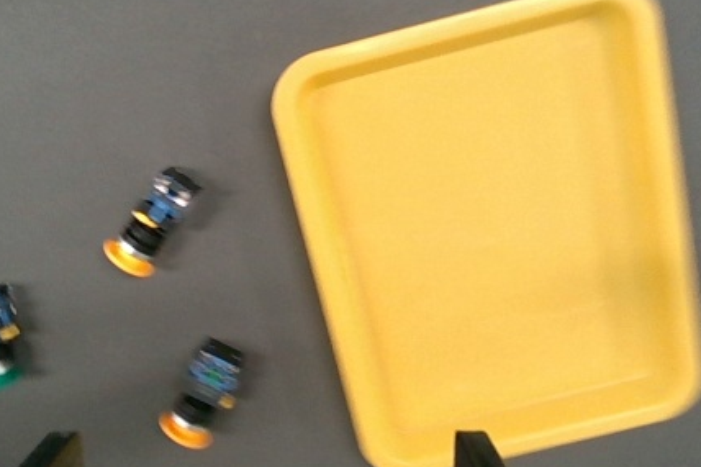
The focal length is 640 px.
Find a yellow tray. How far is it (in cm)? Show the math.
Location: (483, 166)
Edge pixels: (454, 17), (561, 443)
Size in pixels = √((561 − 454)² + (443 − 17)²) = 439 px
Physical size ≈ 33.5 cm
Depth = focal length × physical size / size in pixels = 640 × 33.5 / 439 = 48.8 cm
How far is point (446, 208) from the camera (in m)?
0.478
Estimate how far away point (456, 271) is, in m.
0.489
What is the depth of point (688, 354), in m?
0.480
